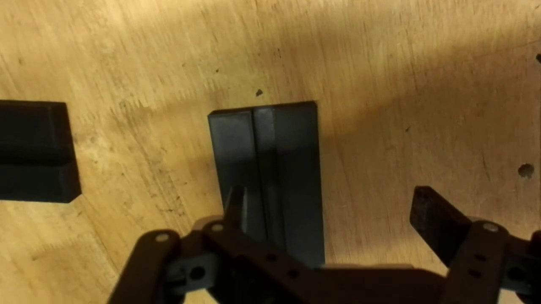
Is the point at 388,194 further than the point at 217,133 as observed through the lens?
Yes

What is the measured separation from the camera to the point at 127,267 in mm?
91

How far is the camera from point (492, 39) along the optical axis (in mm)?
175

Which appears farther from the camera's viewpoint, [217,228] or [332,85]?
[332,85]

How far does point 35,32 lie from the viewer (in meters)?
0.181

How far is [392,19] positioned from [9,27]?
0.722 ft

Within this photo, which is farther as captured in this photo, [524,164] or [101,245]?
[101,245]

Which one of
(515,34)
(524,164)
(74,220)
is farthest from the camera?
(74,220)

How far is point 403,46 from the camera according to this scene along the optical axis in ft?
0.584

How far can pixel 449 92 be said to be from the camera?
0.186 m

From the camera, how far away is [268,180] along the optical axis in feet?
0.649

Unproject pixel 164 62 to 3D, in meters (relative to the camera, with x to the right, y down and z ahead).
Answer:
(-0.064, -0.055, 0.185)

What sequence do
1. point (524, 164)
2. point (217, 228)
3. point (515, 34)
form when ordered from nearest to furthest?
point (217, 228) < point (515, 34) < point (524, 164)

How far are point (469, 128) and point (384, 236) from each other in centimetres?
9.0

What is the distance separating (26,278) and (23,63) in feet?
0.550

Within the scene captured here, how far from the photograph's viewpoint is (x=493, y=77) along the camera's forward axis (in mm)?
182

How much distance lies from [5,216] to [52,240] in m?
0.036

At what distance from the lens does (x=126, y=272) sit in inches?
3.50

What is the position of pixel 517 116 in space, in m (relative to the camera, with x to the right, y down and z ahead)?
(0.150, -0.023, 0.189)

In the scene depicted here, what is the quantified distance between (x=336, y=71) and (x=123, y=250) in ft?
0.649

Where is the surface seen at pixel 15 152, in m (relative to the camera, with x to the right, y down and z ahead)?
(-0.160, -0.001, 0.194)

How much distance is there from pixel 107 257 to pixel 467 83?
0.896 feet

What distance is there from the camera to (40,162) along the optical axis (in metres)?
0.195
